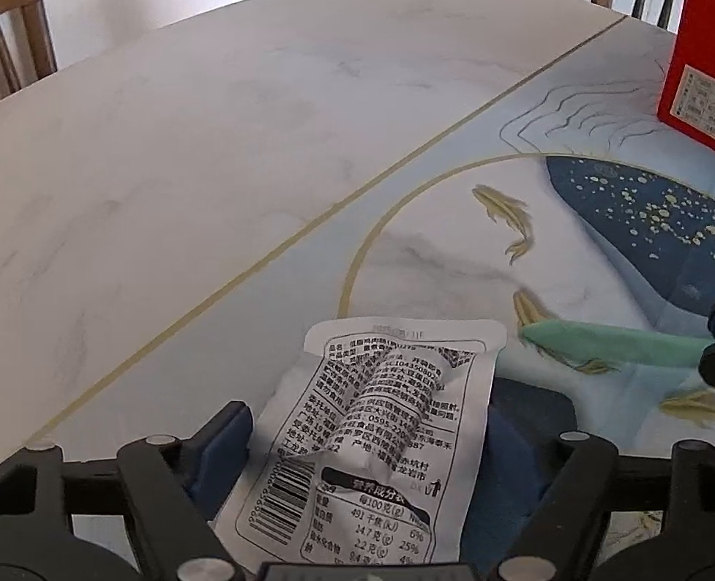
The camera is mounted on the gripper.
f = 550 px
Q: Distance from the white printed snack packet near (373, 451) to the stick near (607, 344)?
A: Somewhere around 10.1 cm.
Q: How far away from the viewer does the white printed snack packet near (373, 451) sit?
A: Roughly 14.5 cm from the viewpoint.
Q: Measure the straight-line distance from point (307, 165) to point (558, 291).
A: Roughly 13.7 cm in a straight line.
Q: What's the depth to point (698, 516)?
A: About 6.4 cm from the camera.
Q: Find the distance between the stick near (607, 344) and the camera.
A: I'd estimate 18.8 cm.
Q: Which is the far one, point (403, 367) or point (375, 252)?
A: Point (375, 252).
